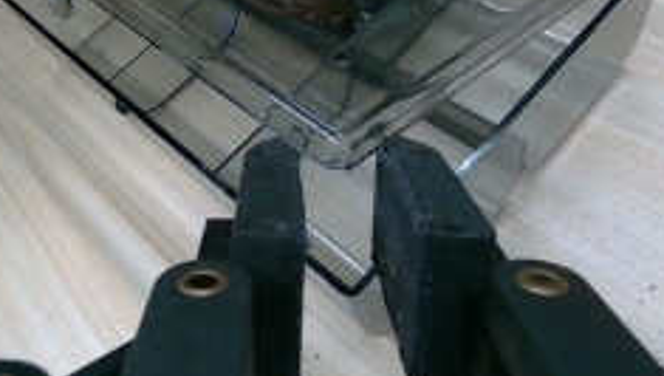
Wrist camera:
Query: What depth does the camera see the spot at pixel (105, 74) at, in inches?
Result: about 9.4in
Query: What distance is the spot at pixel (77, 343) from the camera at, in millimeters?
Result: about 185mm
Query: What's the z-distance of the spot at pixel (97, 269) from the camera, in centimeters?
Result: about 19.6cm
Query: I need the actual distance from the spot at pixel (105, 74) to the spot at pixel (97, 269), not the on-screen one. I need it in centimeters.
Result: about 8.4cm
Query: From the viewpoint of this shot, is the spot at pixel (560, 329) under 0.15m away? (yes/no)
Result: yes
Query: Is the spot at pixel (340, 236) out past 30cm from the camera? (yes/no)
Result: no
